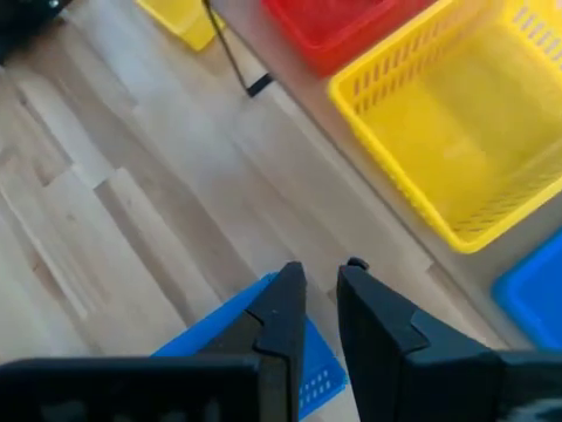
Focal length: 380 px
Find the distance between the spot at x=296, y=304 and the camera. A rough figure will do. 0.08m
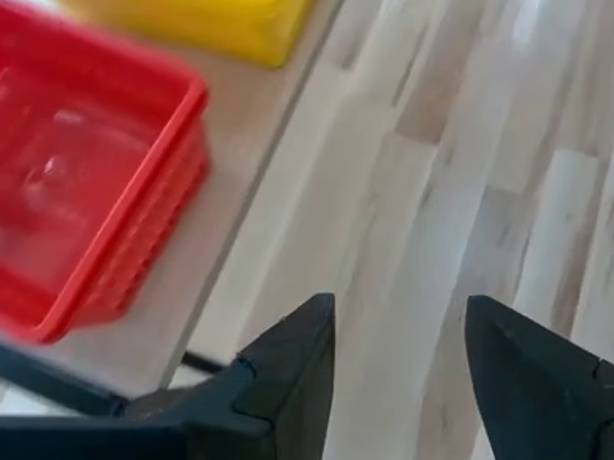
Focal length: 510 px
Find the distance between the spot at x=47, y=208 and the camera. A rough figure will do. 0.26m
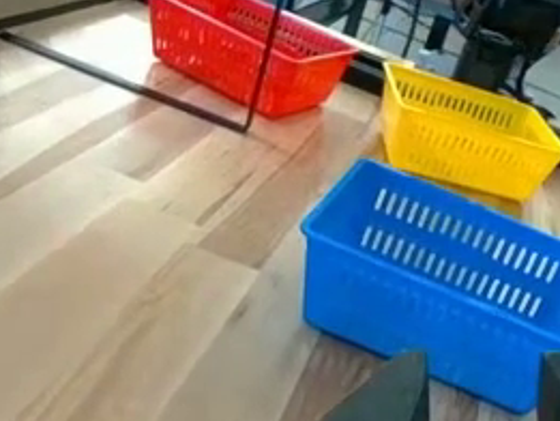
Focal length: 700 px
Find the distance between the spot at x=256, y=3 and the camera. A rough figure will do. 0.69m
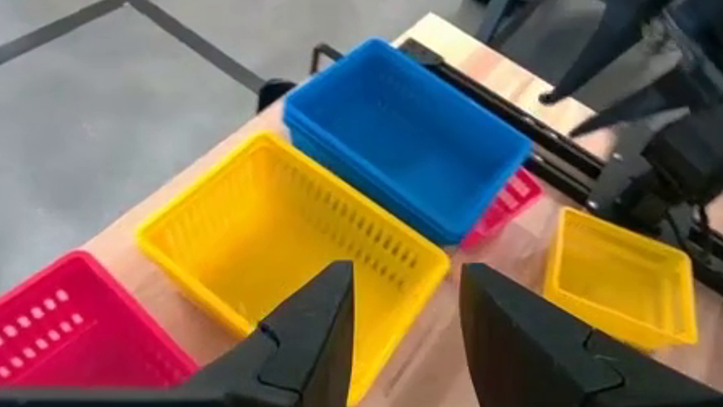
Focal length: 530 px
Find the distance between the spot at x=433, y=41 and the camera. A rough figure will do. 0.79m
